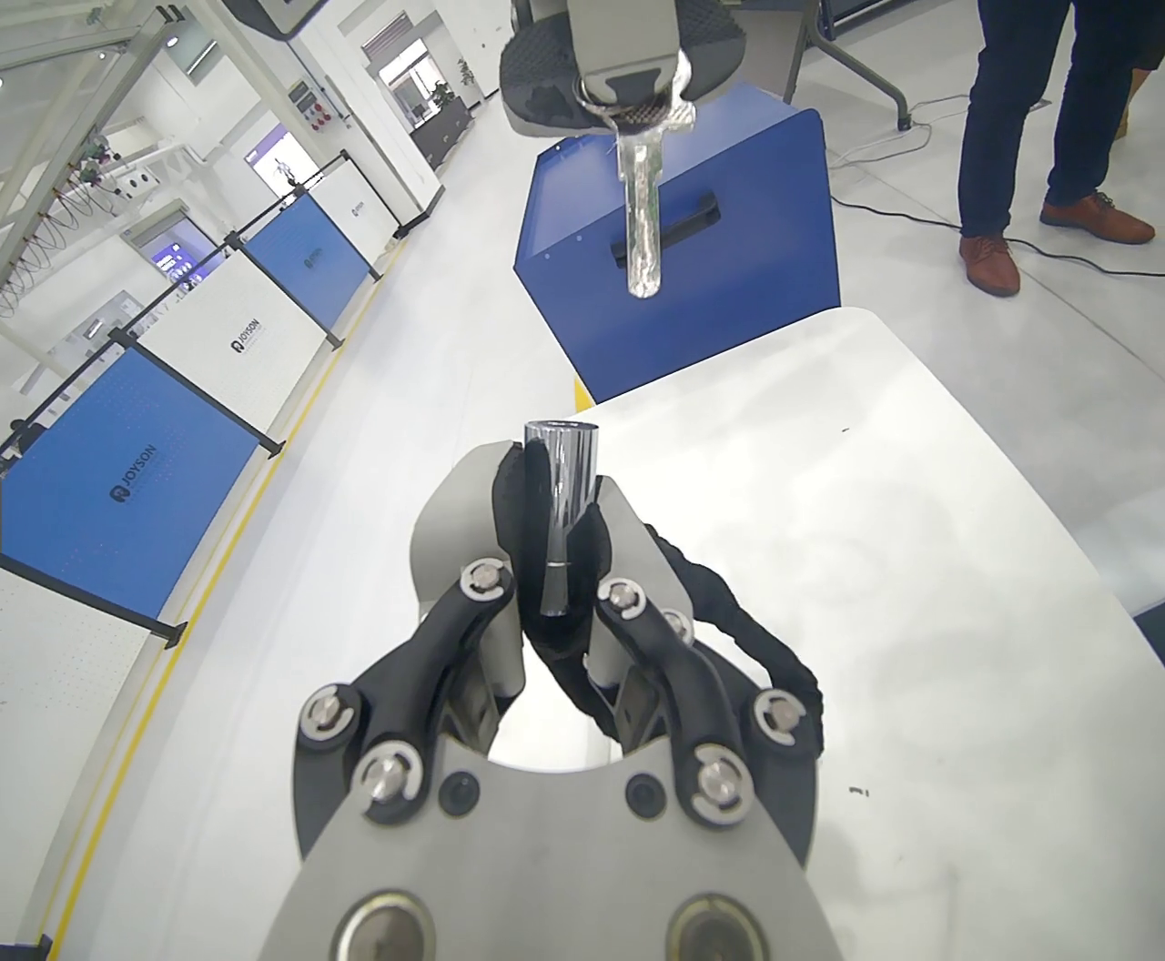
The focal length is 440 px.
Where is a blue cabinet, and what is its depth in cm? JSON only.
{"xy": [691, 274], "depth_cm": 59.7}
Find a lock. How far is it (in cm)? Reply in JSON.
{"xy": [562, 490], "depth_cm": 10.4}
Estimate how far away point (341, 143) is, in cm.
492.2
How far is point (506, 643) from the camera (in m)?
0.083
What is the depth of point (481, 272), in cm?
327.3
